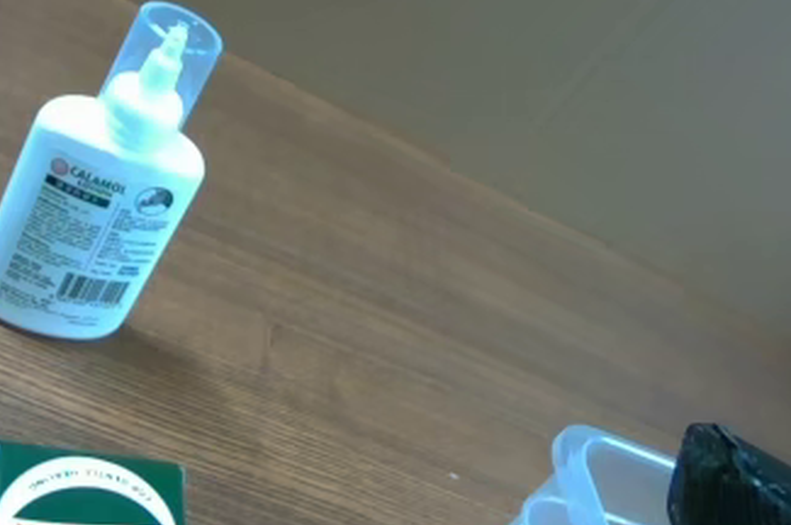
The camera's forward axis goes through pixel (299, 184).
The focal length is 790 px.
**Suppose the camera sits at the origin with axes x right, y down, z forward. Where, in inches, is the label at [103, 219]?**
-2.7, 0.5, 11.1

